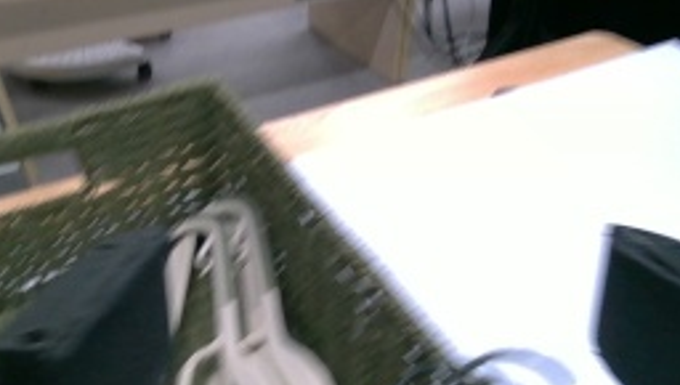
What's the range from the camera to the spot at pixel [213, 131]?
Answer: roughly 369 mm
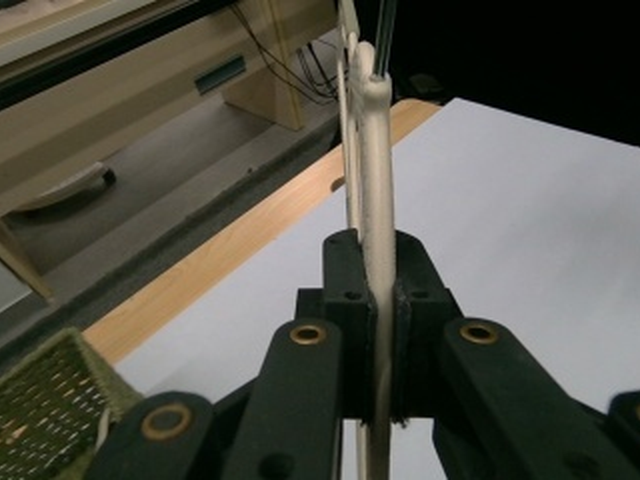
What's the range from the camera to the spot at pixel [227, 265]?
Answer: roughly 551 mm
